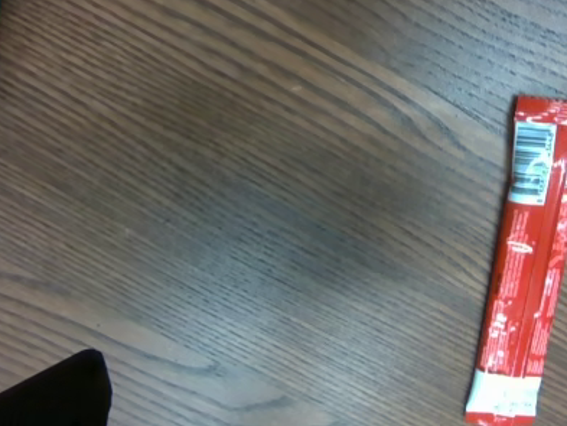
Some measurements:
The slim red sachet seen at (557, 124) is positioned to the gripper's right.
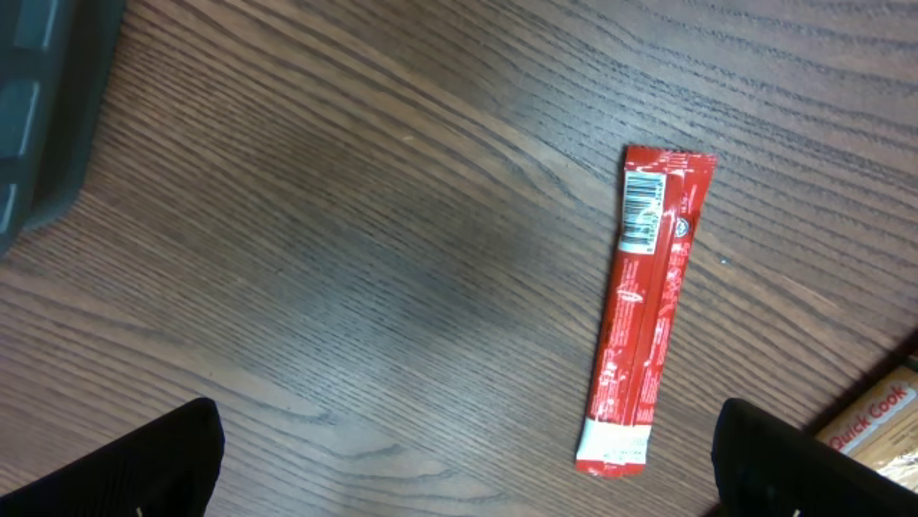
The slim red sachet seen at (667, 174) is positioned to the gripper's right.
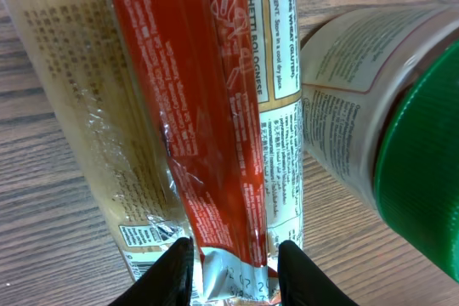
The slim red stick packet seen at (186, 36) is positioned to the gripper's left.
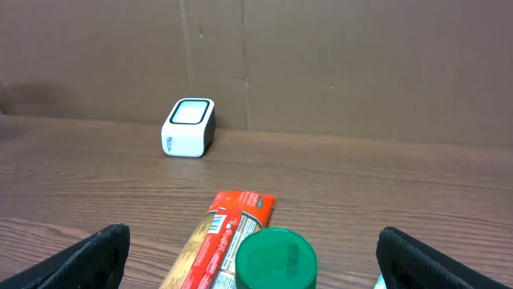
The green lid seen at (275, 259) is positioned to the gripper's right.
